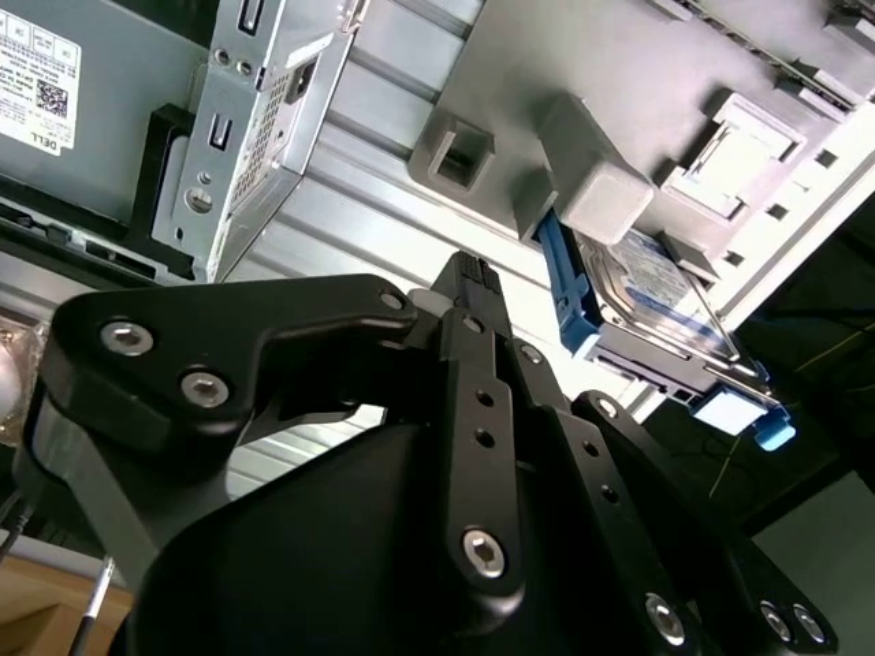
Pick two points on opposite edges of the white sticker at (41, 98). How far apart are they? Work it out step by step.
True span ≈ 4.1 cm
Opposite edges: (41, 29), (41, 149)
Span in pixels = 149 - 29 = 120 px
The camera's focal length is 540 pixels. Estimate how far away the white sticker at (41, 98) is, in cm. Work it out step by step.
Distance from the camera = focal length * true span / span in pixels = 540 * 4.1 / 120 = 18.4 cm
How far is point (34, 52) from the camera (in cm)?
17.7
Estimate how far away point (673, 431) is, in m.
1.553
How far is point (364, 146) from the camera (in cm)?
34.6
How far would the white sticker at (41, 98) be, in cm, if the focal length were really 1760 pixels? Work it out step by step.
Distance from the camera = focal length * true span / span in pixels = 1760 * 4.1 / 120 = 60.1 cm
